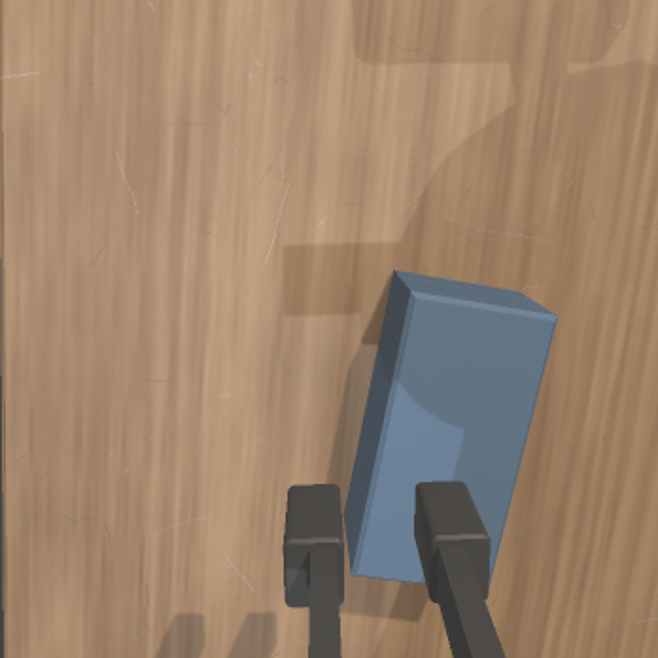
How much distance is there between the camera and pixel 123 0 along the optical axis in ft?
0.544

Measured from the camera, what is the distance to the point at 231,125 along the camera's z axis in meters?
0.177

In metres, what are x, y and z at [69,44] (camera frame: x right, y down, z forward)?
(-0.073, -0.081, 0.168)

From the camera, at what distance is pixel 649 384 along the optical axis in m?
0.207

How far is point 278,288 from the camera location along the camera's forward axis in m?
0.191

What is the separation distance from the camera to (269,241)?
0.613 feet

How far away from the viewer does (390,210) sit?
0.611 feet

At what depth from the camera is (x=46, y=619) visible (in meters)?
0.219

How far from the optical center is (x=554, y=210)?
7.43 inches

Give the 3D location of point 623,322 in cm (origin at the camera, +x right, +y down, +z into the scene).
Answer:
(9.5, -0.3, 20.0)
